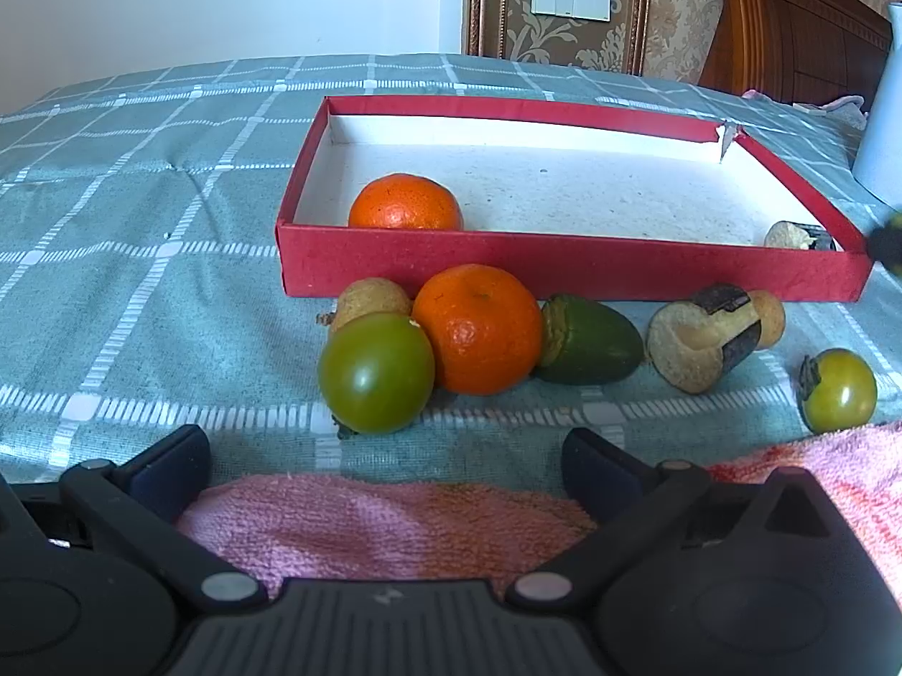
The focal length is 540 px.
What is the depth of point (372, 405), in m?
0.143
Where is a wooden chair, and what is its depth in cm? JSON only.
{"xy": [788, 15], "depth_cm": 88.6}
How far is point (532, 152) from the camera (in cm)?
34.8
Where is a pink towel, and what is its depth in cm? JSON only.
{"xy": [381, 525], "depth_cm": 11.7}
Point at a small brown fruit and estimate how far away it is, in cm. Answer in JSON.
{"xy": [368, 296], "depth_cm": 17.5}
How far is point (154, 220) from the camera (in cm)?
27.5
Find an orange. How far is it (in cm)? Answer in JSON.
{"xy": [404, 204], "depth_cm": 20.2}
